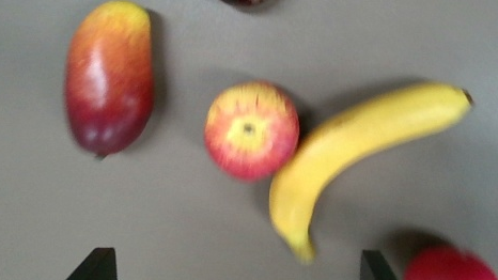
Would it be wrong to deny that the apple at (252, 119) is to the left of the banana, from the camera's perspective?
Yes.

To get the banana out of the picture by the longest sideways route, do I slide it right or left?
Left.

